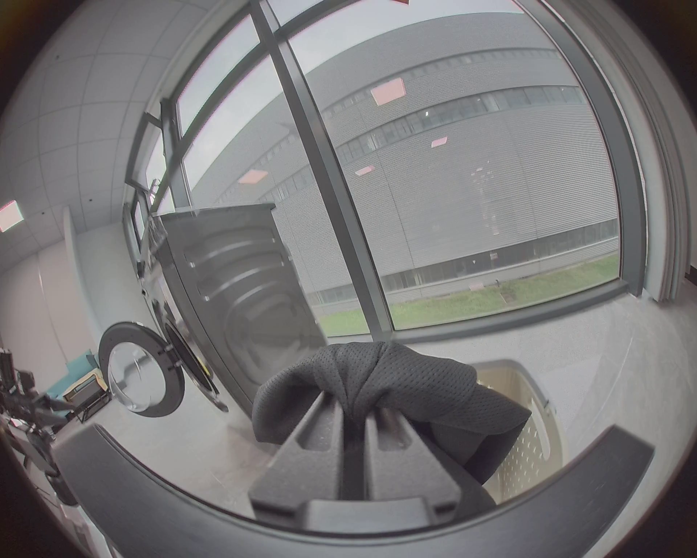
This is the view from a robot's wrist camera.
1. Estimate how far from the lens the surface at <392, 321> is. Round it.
I'd say 103 centimetres.
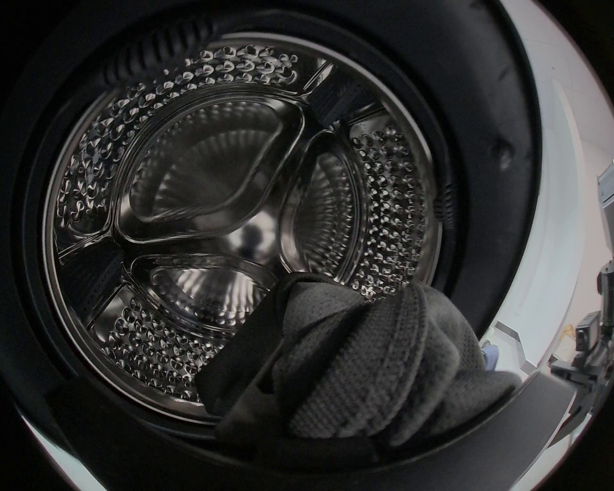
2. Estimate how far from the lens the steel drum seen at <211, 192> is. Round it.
I'd say 23 centimetres.
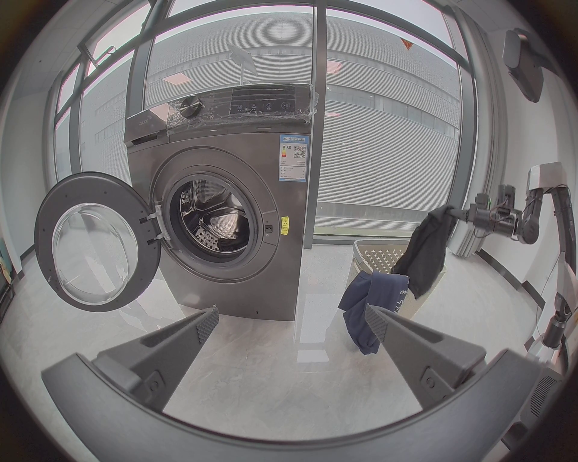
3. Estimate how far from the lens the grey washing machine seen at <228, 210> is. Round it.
I'd say 70 centimetres.
